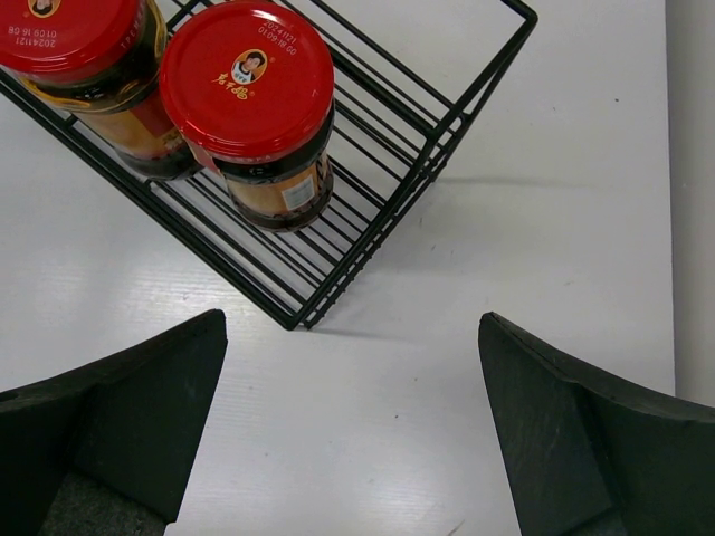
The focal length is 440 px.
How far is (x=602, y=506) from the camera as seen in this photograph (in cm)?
7.0

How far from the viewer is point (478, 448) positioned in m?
0.42

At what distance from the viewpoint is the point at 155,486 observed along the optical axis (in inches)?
4.03

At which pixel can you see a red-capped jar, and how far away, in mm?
(248,84), 165 mm

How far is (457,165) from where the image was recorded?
455 millimetres

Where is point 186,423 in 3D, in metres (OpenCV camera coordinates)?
(-0.049, 0.043, 0.119)

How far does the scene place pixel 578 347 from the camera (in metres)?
0.44

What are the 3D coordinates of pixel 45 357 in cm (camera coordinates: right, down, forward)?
(-30.3, 8.8, 40.7)

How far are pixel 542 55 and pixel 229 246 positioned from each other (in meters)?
0.39

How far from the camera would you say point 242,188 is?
209mm

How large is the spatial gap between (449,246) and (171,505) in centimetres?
36.7

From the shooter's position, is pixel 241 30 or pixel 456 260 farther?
pixel 456 260

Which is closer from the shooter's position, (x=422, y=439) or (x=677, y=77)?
(x=422, y=439)

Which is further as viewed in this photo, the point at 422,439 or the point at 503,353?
the point at 422,439

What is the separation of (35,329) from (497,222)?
1.515 ft

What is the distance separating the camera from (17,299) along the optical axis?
41.3 cm

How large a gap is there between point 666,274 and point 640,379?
0.369 feet

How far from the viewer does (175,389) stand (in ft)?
0.37
